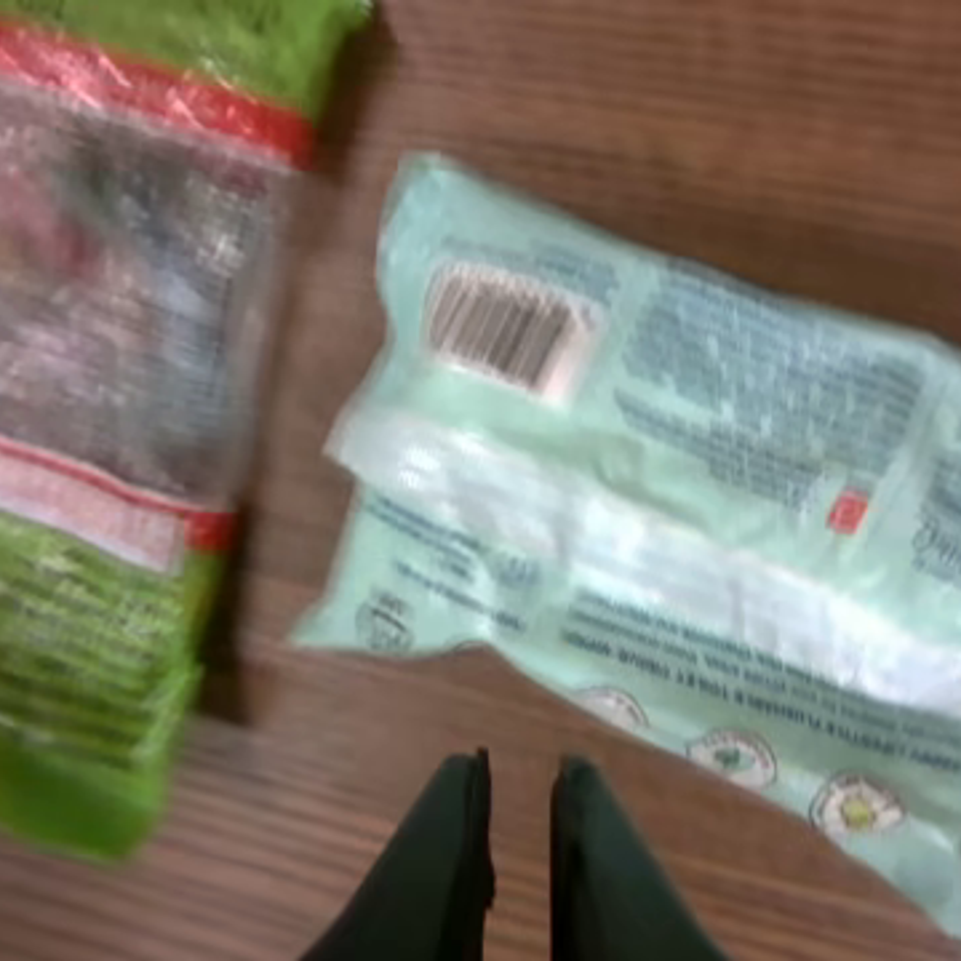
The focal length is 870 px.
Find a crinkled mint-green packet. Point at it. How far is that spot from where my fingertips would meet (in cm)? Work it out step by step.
Where the fingertips would meet: pixel (515, 795), depth: about 9.5 cm
Crinkled mint-green packet: pixel (778, 532), depth: about 12.2 cm
Ahead = object depth - fingertip depth = 12.2 - 9.5 = 2.7 cm
Right of the fingertips: about 3.7 cm
Down from the fingertips: about -2.7 cm
Straight-line distance = sqrt(ahead^2 + right^2 + down^2) = sqrt(2.7^2 + 3.7^2 + (-2.7)^2) = 5.3 cm
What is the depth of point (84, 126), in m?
0.14
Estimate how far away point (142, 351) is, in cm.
15.6
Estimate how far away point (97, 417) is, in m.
0.16
